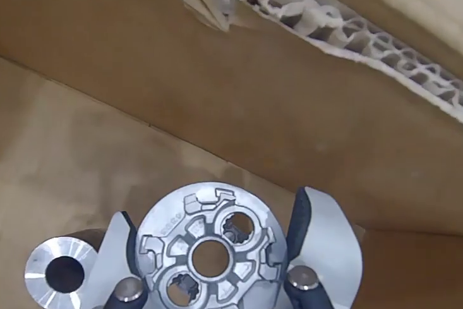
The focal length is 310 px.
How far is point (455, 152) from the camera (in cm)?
8.5
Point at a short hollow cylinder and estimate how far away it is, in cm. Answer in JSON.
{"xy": [58, 274], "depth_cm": 15.0}
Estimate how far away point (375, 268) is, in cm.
20.0
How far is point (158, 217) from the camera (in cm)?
11.1
